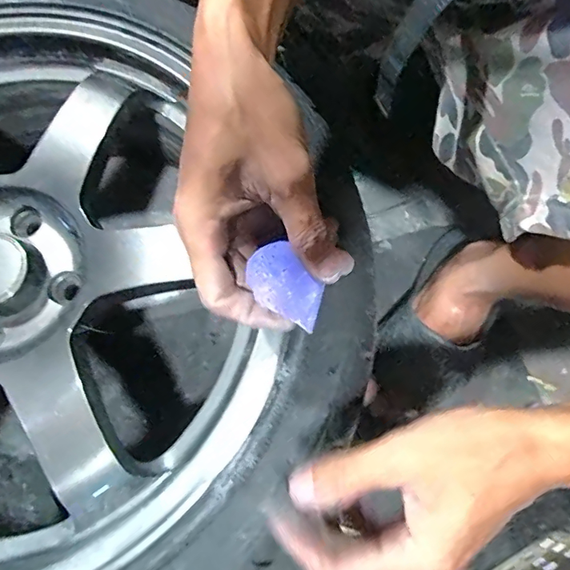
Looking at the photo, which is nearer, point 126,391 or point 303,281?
point 303,281

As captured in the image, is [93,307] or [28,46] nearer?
[93,307]

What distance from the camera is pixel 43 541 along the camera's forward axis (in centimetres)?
32.4

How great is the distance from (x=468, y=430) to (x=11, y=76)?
48.4 centimetres

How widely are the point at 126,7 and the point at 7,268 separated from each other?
244mm

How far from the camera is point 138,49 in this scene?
410 mm

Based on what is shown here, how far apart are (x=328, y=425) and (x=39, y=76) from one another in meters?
0.41

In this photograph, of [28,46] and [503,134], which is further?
[28,46]

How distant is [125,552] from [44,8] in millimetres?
438

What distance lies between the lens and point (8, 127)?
511 millimetres

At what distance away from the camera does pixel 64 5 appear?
407 mm

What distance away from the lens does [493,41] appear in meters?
0.28

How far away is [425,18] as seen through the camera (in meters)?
0.28

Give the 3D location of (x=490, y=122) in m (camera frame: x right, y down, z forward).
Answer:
(0.138, -0.109, 0.314)

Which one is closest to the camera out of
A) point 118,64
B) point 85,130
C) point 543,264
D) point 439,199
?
point 543,264

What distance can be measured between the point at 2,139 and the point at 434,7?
1.549ft

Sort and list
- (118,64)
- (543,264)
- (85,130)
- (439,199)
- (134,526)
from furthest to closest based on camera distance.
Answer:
(439,199)
(118,64)
(85,130)
(543,264)
(134,526)

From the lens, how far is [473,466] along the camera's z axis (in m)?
0.22

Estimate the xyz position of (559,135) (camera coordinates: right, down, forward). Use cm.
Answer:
(15.1, -8.2, 25.7)

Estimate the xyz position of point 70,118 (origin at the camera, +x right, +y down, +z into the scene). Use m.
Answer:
(-0.177, -0.138, 0.388)

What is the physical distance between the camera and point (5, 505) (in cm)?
50.6

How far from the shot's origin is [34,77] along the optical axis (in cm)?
44.0

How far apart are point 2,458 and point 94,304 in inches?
11.57
